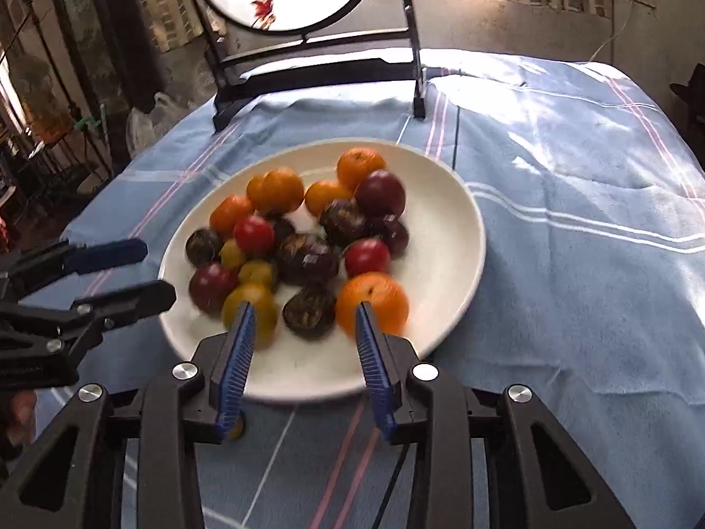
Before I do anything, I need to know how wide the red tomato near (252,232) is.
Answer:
0.031 metres
